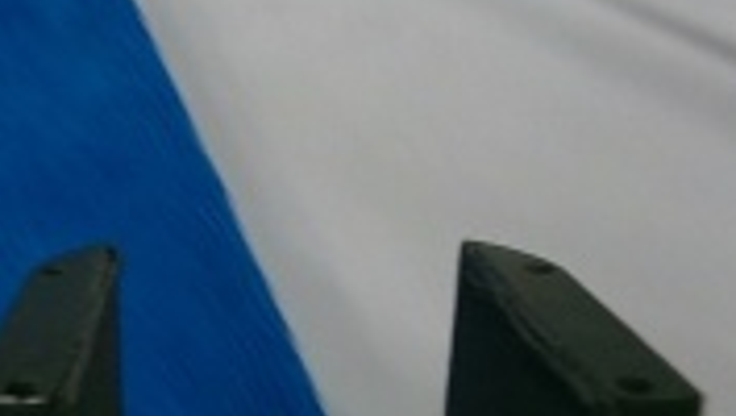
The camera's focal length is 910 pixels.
> closer one? the point at x=376, y=18 / the point at x=671, y=247
point at x=671, y=247
> Work out how far the point at x=89, y=72 is from the camera's viewpoint. Use m.
0.173
> depth from camera for the point at x=692, y=122
Use m.
0.182
> Find the real distance, not the image one, between the point at x=621, y=64 and the point at x=671, y=247. Use m.
0.042
> From where this photo was taken, how far away is the point at x=27, y=93, in m?
0.170
> What is the depth value of the point at x=234, y=156, in m?
0.174
> Checking: how far is the point at x=621, y=64 from my camera right now, in m?
0.189
> How far are the point at x=692, y=122 and the point at x=27, y=93 from each other, in m?
0.127
